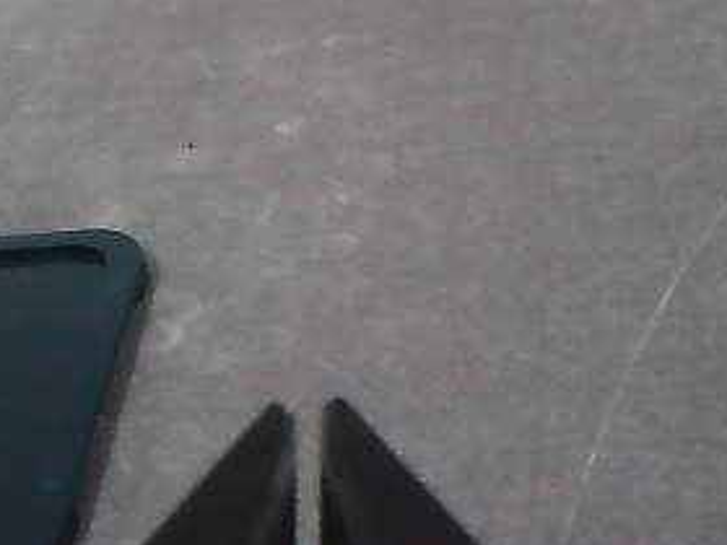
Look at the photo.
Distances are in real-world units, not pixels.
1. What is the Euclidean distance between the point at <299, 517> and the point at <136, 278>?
11.7 cm
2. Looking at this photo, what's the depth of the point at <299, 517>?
30.0 cm
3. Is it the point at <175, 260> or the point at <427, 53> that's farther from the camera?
The point at <427, 53>
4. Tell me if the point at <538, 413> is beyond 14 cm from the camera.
Yes
